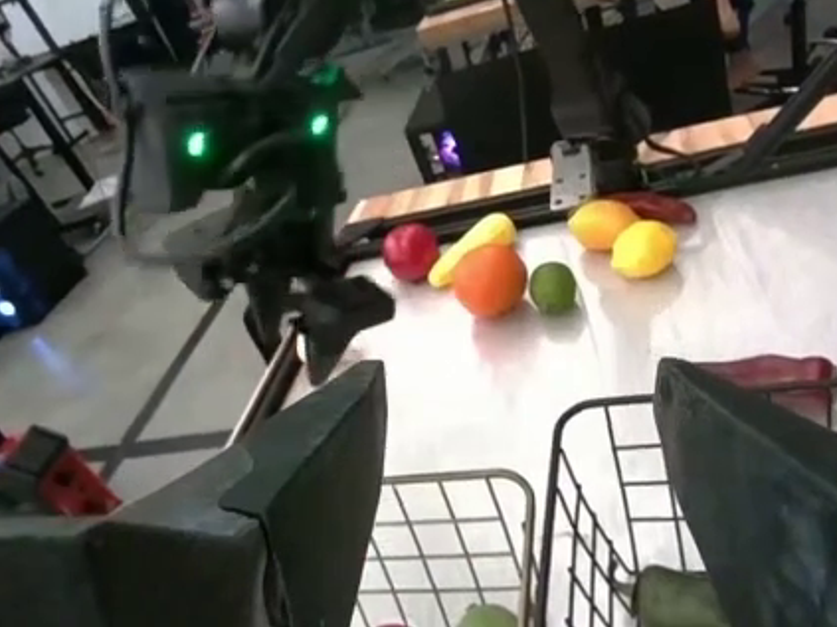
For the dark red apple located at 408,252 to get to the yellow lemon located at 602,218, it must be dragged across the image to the right.
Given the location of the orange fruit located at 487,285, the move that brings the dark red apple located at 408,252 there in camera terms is 9 cm right, 4 cm down and 12 cm back.
